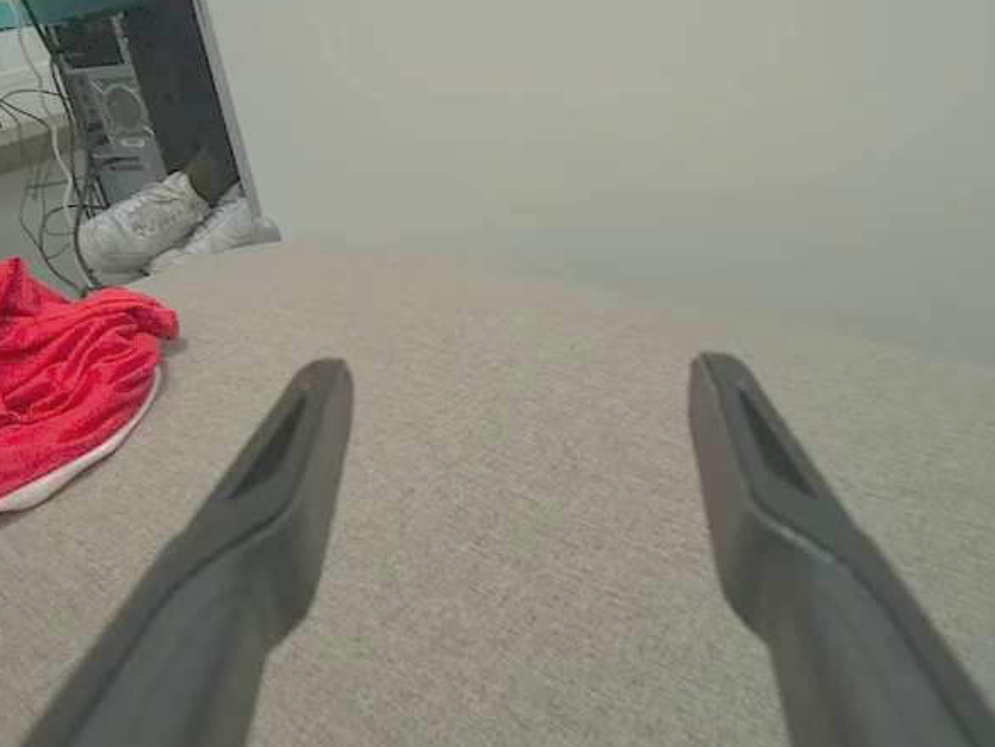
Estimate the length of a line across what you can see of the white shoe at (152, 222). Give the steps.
Real size ≈ 19.2 cm
Edge pixels: (85, 261), (197, 197)
Size in the image = √((197 − 85)² + (261 − 197)²) = 129 px
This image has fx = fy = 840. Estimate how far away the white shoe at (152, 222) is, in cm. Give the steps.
Depth = focal length × real size ÷ size in the image = 840 × 19.2 ÷ 129 = 125.0 cm
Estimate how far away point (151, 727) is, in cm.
6.1
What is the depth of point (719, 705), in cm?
20.6
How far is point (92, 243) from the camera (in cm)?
127.0
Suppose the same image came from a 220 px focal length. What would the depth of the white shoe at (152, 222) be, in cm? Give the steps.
Depth = focal length × real size ÷ size in the image = 220 × 19.2 ÷ 129 = 32.7 cm
